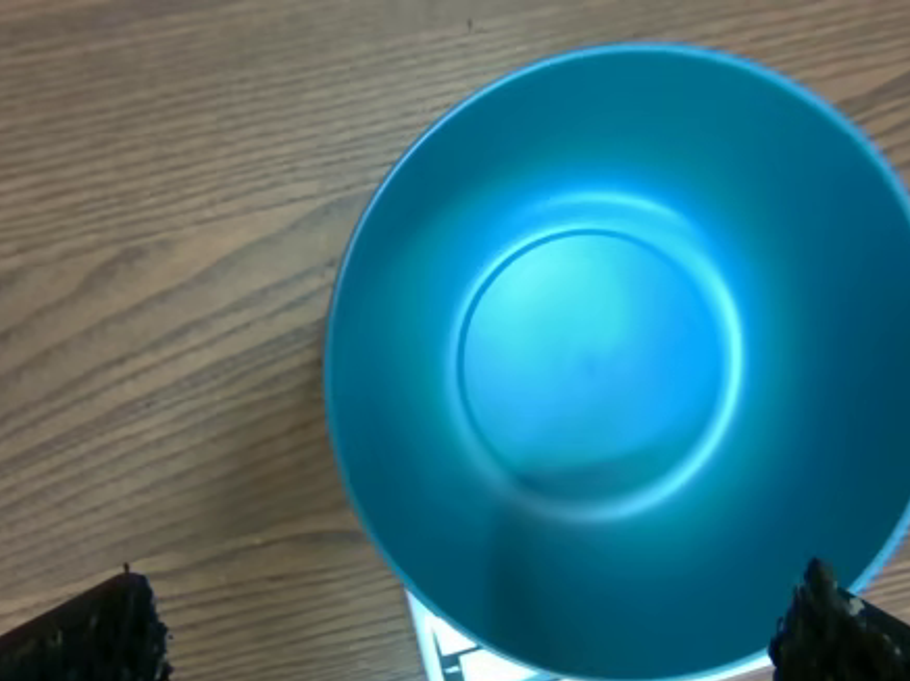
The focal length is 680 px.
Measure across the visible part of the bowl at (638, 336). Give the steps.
True span ~ 16.6 cm
Opposite edges: (377, 547), (896, 177)
Span in pixels = sqrt((896 - 377)**2 + (547 - 177)**2) = 637 px
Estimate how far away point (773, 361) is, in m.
0.23
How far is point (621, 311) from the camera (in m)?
0.24
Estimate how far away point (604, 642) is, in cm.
19.2
